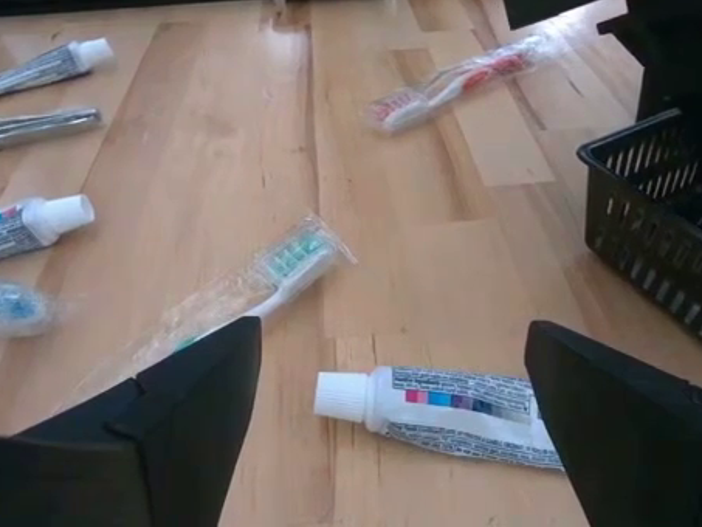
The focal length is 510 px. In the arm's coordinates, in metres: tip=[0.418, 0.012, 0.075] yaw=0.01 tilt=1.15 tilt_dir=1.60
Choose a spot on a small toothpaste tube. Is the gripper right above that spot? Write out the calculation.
Small toothpaste tube: pixel (440, 413)
Spot straight below the gripper: (398, 490)
Error right in the image ≈ 0.015 m
Error up in the image ≈ 0.020 m
Image right, in the arm's axes = (cos(yaw), sin(yaw)) = (cos(0.01), sin(0.01)) = (1.000, 0.010)
Image up, in the arm's axes = (-sin(yaw), cos(yaw)) = (-0.010, 1.000)
Move = error right · image right + error up · image up = 0.015 · (1.000, 0.010) + 0.020 · (-0.010, 1.000) = (0.015, 0.020) m
Target = tip + move = (0.418, 0.012) + (0.015, 0.020) = (0.433, 0.032) m
Length of the move = √(0.015² + 0.020²) = 0.025 m
Lined up (within 0.02 m)? 0.025 ≥ 0.02, so no
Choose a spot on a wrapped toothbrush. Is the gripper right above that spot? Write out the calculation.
Wrapped toothbrush: pixel (253, 285)
Spot straight below the gripper: (398, 490)
Error right in the image ≈ -0.061 m
Error up in the image ≈ 0.087 m
Image right, in the arm's axes = (cos(yaw), sin(yaw)) = (cos(0.01), sin(0.01)) = (1.000, 0.010)
Image up, in the arm's axes = (-sin(yaw), cos(yaw)) = (-0.010, 1.000)
Move = error right · image right + error up · image up = -0.061 · (1.000, 0.010) + 0.087 · (-0.010, 1.000) = (-0.062, 0.086) m
Target = tip + move = (0.418, 0.012) + (-0.062, 0.086) = (0.356, 0.098) m
Length of the move = √((-0.062)² + 0.086²) = 0.106 m
Lined up (within 0.02 m)? 0.106 ≥ 0.02, so no
